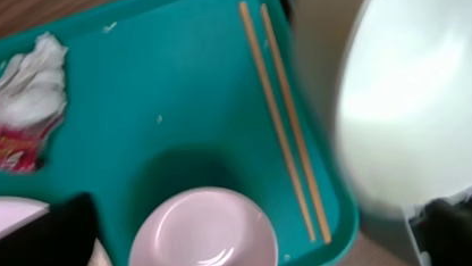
> Should the TCP slide left or right to align with the pale pink bowl at (205, 243)? Reply in plain English.
In this image, the pale pink bowl at (205, 243) sits on the gripper's left.
> How far is it, along the gripper's heading, from the fingertips to the pale pink bowl at (205, 243)? A rough figure will do. Reply in plain English.
The approach depth from the fingertips to the pale pink bowl at (205, 243) is about 17 centimetres.
